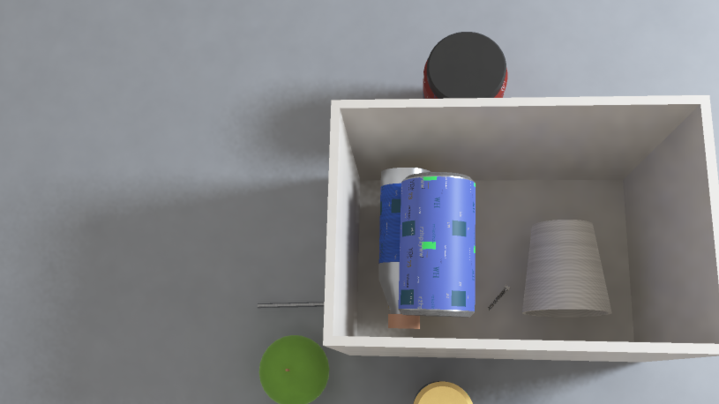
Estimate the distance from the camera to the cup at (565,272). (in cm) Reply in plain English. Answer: Relative to the camera, the cup at (565,272) sits at a depth of 66.9cm.
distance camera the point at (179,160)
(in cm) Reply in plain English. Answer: By my estimate, the point at (179,160) is 81.7cm from the camera.
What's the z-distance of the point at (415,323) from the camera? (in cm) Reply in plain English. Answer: In this image, the depth of the point at (415,323) is roughly 65.3cm.
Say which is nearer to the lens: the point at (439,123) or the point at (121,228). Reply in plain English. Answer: Of the point at (439,123) and the point at (121,228), the one in front from the camera's view is the point at (439,123).
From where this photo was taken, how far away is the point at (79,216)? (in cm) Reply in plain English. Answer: The distance from the camera to the point at (79,216) comes out to 81.0cm.
